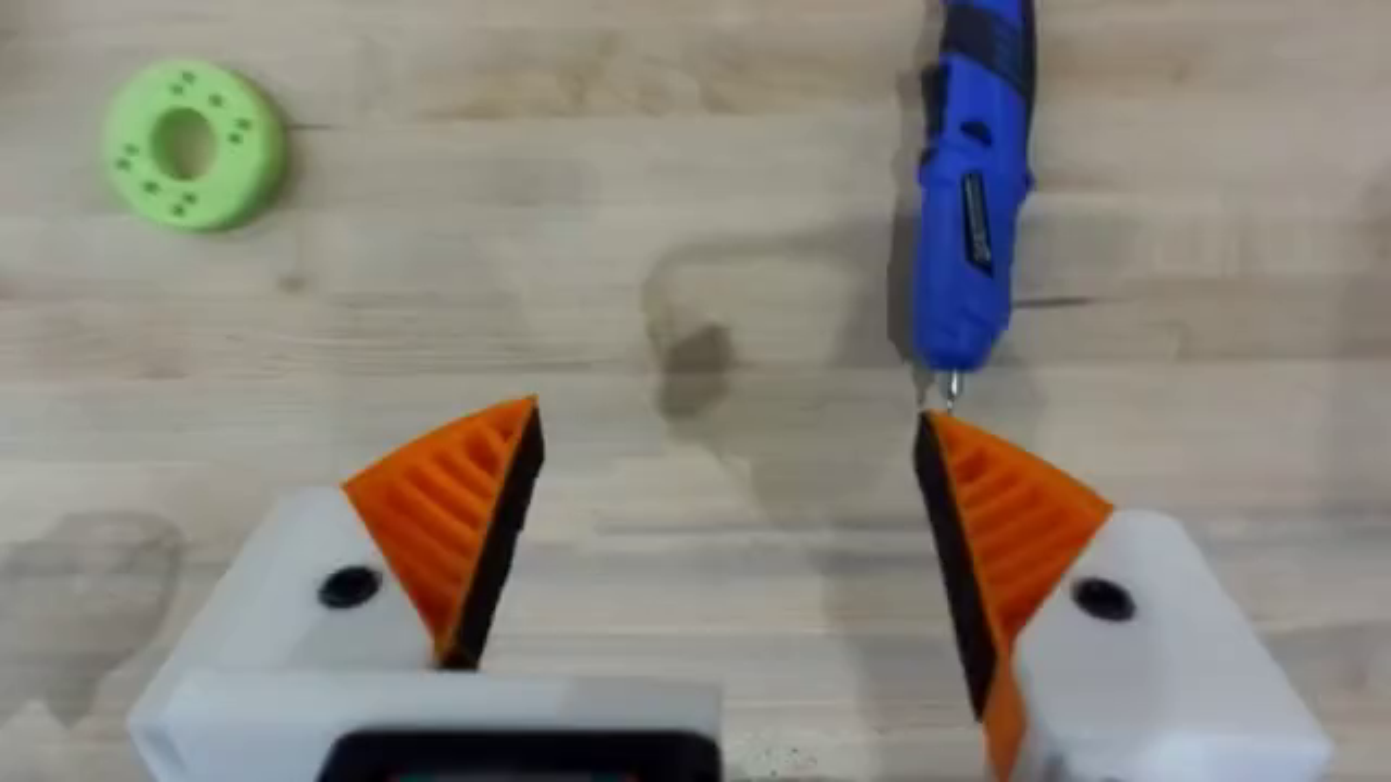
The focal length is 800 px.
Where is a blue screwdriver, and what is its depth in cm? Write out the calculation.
Location: (983, 77)
Edge pixels: (922, 201), (1020, 206)
Size in the image = √((1020 − 922)² + (206 − 201)²) = 98 px
Actual size ≈ 4.6 cm
Depth = focal length × actual size ÷ size in the image = 800 × 4.6 ÷ 98 = 37.6 cm
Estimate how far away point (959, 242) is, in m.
0.376
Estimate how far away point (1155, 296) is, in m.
0.413
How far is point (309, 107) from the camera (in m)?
0.430
